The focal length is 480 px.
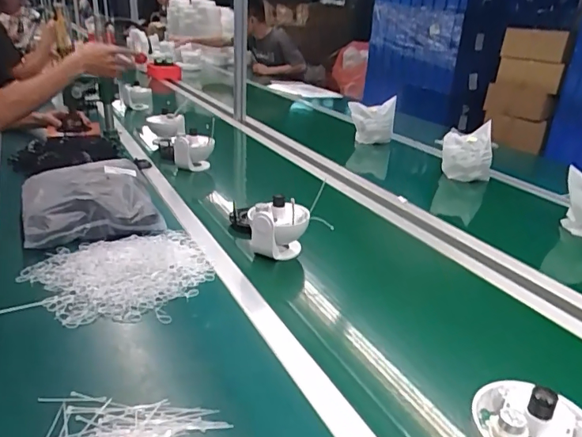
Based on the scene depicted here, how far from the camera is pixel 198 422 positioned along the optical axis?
544 mm

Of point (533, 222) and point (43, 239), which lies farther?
point (533, 222)

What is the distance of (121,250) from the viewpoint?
862 millimetres

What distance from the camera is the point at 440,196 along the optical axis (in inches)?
57.17

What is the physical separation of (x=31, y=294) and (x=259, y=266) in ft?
1.293

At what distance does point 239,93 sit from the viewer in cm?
279.4

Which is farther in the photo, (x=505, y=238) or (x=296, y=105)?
(x=296, y=105)

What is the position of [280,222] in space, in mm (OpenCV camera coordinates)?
(-21, 8, 930)

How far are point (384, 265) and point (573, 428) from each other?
465 millimetres

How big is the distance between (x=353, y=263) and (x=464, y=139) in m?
0.666

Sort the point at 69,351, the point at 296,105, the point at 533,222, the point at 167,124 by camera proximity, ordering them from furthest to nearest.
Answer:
the point at 296,105
the point at 167,124
the point at 533,222
the point at 69,351

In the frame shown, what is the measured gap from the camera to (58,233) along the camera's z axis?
88.5cm

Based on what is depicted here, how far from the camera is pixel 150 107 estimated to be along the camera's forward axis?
205.1 cm

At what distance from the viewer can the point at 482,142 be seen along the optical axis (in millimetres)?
1351

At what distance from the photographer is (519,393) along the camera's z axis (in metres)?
0.511

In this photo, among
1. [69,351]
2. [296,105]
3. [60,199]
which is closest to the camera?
[69,351]

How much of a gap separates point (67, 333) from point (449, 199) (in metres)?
1.133

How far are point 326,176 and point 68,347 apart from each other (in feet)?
3.077

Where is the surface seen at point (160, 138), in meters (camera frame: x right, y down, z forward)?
(-0.457, -0.278, 1.665)

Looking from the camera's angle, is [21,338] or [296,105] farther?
[296,105]

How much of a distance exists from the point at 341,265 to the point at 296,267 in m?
0.102

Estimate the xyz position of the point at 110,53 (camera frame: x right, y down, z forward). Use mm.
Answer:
(-464, -423, 1224)

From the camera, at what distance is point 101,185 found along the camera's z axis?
985 millimetres
